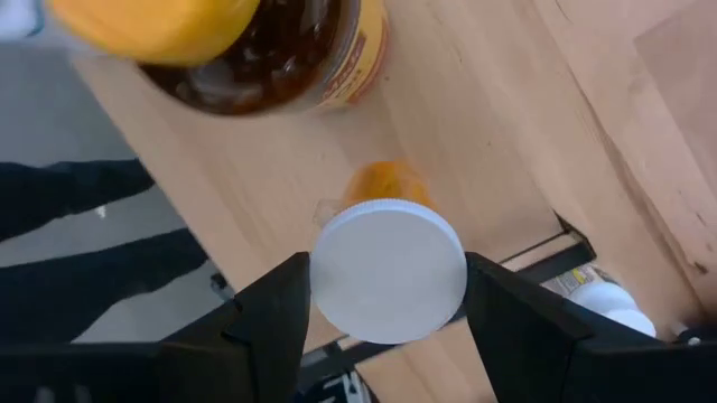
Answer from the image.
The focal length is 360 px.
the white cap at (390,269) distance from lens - 0.100 m
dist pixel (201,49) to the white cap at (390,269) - 0.070 m
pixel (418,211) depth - 0.096 m
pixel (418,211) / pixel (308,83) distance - 0.048 m
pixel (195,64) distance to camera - 0.084 m
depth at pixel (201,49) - 0.076 m
